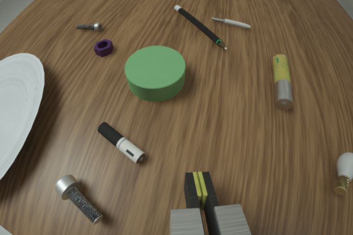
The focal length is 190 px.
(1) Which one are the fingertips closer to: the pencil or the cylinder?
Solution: cylinder
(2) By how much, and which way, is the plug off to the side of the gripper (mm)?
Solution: right: 75
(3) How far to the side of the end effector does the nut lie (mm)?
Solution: left: 82
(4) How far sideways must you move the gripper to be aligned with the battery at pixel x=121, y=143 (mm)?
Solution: left: 52
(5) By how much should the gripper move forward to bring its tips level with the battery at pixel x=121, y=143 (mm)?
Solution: 32
